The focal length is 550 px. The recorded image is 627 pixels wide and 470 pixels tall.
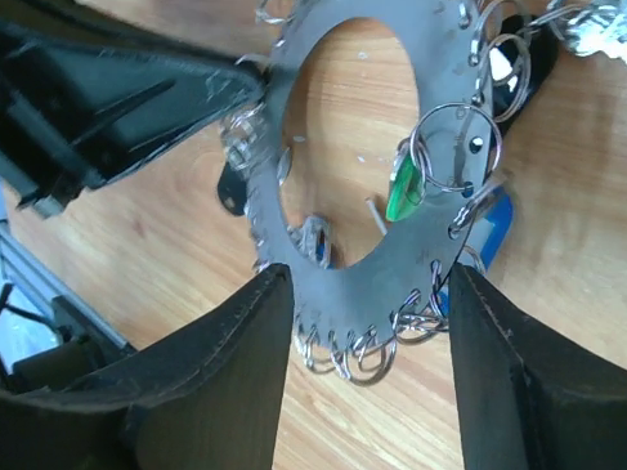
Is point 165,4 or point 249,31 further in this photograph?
point 165,4

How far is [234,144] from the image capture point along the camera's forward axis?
0.877 feet

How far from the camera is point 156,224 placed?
0.382m

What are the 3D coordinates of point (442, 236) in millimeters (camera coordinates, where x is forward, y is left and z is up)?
(160, -38, 0)

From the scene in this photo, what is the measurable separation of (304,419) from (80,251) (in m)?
0.304

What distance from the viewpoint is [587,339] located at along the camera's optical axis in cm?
16.7

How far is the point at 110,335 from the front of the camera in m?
0.506

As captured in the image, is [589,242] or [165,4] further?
[165,4]

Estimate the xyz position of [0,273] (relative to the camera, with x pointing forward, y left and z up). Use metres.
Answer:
(0.755, 0.400, -0.049)

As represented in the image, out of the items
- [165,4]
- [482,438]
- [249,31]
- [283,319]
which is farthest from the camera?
[165,4]

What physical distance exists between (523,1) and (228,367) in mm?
134

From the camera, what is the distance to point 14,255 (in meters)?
0.693

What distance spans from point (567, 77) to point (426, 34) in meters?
0.045

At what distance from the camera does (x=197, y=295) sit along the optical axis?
36.3 cm

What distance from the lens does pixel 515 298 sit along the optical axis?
18.4 centimetres

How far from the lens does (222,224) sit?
31.8cm

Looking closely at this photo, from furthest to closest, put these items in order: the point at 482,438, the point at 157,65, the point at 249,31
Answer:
the point at 249,31, the point at 157,65, the point at 482,438

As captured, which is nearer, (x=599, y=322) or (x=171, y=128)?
(x=599, y=322)

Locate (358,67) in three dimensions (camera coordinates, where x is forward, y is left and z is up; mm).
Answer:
(210, -18, 65)

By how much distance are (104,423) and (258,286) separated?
2.98 inches

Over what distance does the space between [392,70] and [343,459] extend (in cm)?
19.7

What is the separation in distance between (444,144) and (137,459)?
5.01 inches

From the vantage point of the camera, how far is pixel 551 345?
86 millimetres
